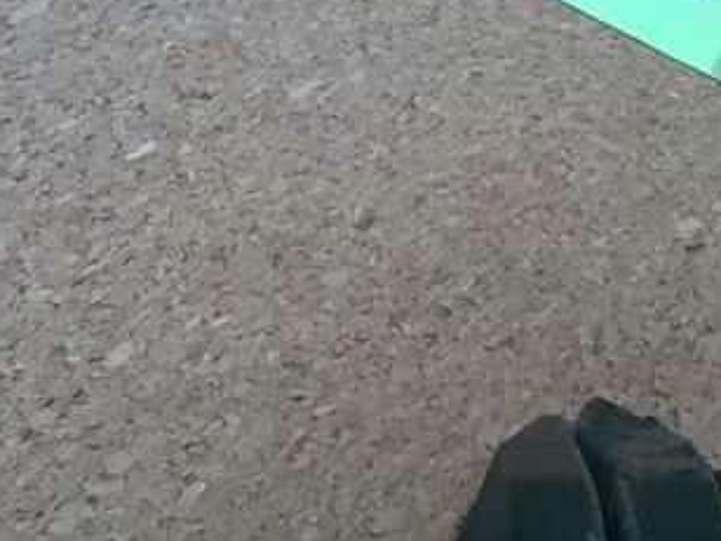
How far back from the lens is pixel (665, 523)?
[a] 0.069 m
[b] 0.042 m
a
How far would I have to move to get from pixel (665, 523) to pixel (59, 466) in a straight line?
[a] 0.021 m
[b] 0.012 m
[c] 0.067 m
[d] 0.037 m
c
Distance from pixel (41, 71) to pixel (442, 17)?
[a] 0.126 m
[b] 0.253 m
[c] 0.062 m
c
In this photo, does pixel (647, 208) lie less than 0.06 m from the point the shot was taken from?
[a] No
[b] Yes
a
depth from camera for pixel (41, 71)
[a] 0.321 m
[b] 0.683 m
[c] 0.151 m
c
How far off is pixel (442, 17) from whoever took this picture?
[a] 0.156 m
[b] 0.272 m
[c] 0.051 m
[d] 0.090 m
a
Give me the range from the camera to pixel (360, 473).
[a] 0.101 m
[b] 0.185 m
a
